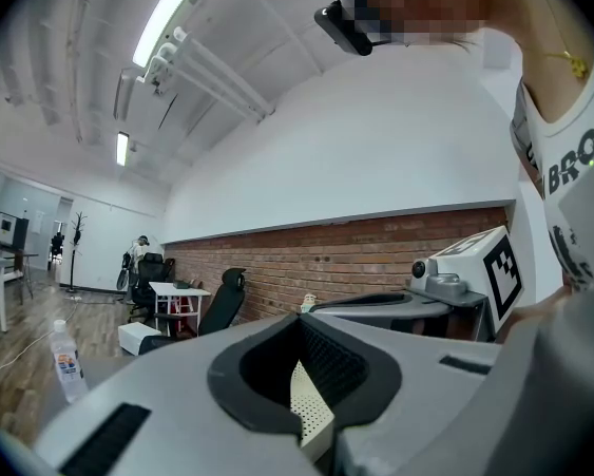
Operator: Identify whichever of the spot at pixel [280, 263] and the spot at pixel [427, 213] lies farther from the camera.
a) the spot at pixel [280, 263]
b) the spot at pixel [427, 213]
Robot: a)
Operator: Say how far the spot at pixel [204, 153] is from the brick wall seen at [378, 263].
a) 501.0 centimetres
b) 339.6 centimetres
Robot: b)
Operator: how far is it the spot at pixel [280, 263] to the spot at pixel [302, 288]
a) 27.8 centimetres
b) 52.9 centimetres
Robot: a)
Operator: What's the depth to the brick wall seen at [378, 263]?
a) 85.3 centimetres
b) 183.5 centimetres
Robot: a)
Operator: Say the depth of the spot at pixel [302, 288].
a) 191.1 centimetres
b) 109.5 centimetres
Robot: b)
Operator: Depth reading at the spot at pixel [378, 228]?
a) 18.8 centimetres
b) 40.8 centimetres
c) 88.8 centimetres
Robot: c)
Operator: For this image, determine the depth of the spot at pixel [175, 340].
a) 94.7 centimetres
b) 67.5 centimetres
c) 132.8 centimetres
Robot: a)
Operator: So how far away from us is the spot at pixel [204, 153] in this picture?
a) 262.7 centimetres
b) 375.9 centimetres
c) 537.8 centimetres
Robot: a)
